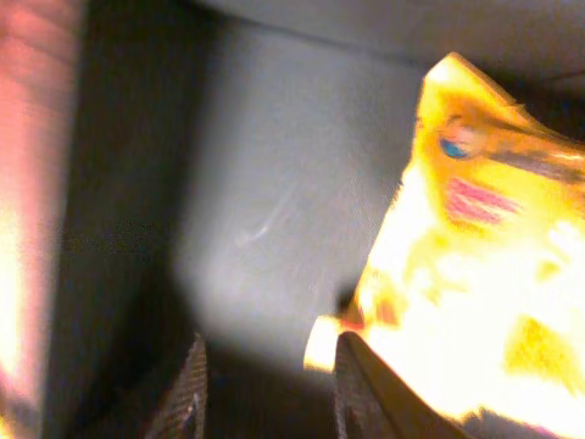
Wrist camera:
The distance from the fingertips to the yellow Apollo packet near (x=503, y=310) is 8.0cm.
